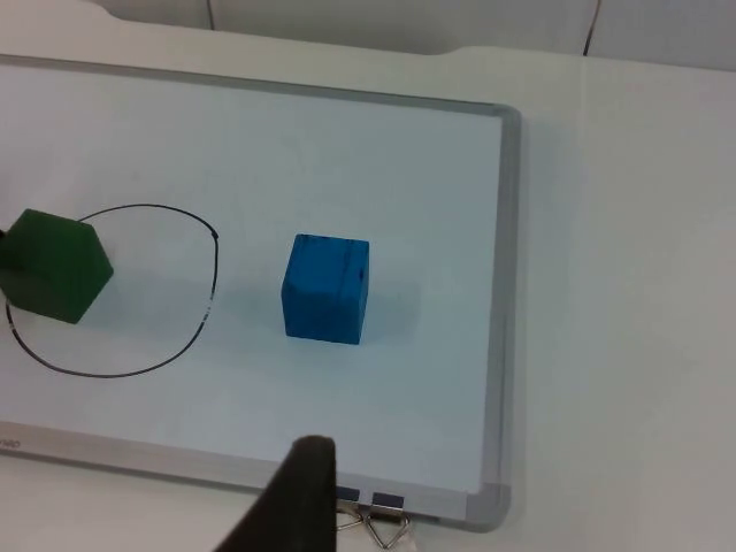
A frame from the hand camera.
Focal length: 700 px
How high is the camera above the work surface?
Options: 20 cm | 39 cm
39 cm

